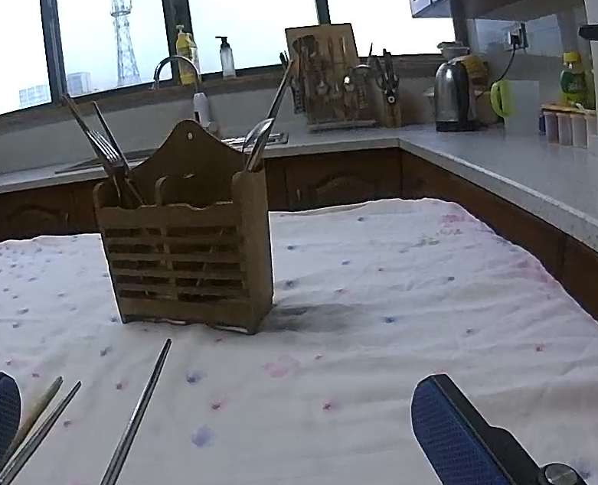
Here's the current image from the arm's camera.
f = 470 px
**Question:** camera to the spot at (104, 45) distance pls
Measure in m. Reply in plain English.
**Answer:** The camera is 1.80 metres from the spot at (104, 45).

**Question:** the depth at the spot at (551, 17)? Measure in m. Reply in plain English.
**Answer:** Depth: 1.17 metres.

**Question:** What's the camera depth reading for the spot at (198, 415)? Measure in m. Reply in plain English.
**Answer:** It's 0.28 metres away.

